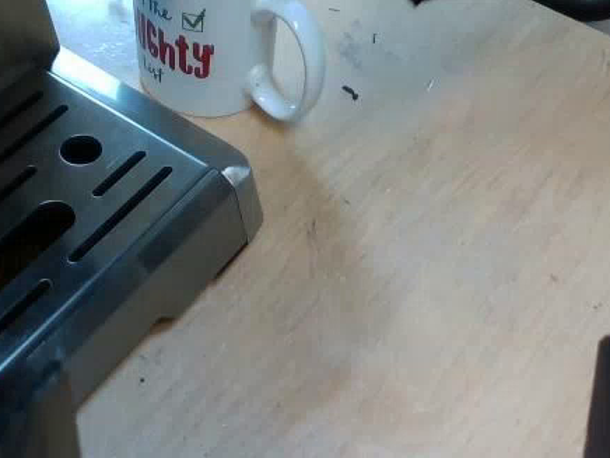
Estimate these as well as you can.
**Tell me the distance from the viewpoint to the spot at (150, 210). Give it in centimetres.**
Estimated at 37.4 cm.

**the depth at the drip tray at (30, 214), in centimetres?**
Close to 36.7 cm.

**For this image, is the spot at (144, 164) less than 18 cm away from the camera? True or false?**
false

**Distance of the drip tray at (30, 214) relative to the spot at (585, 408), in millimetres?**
approx 270 mm

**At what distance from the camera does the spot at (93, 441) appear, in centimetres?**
Its depth is about 36.7 cm.

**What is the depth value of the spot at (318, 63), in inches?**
I'd say 17.3 in.

